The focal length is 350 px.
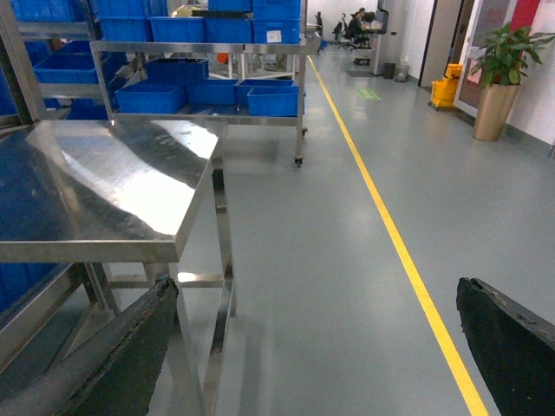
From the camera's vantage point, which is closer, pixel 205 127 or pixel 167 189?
pixel 167 189

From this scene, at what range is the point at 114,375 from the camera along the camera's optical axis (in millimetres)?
70

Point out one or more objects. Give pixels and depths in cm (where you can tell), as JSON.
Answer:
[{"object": "potted plant", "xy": [496, 82]}, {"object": "yellow mop bucket", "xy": [447, 87]}, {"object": "wheeled rack", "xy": [209, 52]}, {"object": "grey aisle floor", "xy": [347, 217]}, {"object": "steel table", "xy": [114, 185], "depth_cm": 64.8}]

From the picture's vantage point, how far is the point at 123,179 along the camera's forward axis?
672 mm

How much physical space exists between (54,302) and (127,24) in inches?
78.03

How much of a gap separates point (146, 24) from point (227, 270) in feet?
6.526

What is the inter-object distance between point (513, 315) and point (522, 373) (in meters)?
0.013

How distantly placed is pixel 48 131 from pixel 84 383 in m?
1.081

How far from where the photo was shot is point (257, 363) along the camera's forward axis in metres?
1.216

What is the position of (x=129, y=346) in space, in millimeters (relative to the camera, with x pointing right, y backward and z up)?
(-33, -74, -28)

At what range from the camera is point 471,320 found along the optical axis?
0.311 feet

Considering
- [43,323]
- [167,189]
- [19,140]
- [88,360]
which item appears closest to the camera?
[88,360]

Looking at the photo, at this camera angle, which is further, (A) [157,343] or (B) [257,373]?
(B) [257,373]

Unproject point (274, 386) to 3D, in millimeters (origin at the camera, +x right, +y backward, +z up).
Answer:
(-28, -1141, -563)

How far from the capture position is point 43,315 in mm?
1114

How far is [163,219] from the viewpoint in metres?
0.540

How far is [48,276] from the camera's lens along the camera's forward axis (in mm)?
1183

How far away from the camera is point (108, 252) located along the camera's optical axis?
497 mm
